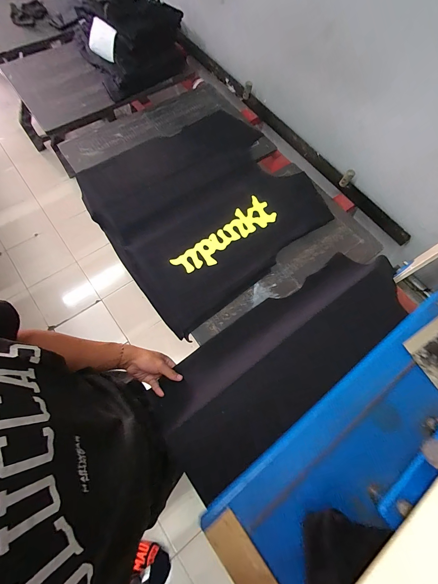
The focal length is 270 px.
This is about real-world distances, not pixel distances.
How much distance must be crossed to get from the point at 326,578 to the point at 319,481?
0.109 meters

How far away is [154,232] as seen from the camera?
0.795 metres

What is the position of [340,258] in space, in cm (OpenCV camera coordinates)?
(34.6, -9.7, 77.0)

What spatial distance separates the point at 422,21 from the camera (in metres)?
0.624

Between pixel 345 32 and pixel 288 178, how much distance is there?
36.9 cm

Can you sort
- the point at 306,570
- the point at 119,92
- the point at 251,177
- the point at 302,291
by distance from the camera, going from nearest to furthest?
the point at 306,570, the point at 302,291, the point at 251,177, the point at 119,92

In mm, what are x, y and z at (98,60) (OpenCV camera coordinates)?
(-475, -913, 1065)

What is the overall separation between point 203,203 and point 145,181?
21.2 centimetres

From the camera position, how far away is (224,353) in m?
0.641

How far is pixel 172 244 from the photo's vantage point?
0.775 m

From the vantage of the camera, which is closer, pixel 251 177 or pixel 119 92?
pixel 251 177

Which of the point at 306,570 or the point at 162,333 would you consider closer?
the point at 306,570

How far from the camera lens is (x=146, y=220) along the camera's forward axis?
2.687ft

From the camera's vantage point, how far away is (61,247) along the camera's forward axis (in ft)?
6.122

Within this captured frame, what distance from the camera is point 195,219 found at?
0.797 m

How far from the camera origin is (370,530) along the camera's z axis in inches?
14.83

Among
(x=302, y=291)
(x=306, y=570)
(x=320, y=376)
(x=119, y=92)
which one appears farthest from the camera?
(x=119, y=92)

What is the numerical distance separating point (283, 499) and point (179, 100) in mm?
1219

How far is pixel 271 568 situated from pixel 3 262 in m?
2.195

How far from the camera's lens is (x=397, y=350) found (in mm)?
498

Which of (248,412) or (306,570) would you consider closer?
(306,570)

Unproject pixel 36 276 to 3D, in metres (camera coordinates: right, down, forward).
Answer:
(-1.186, -0.104, 1.756)

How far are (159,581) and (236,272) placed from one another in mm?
1400
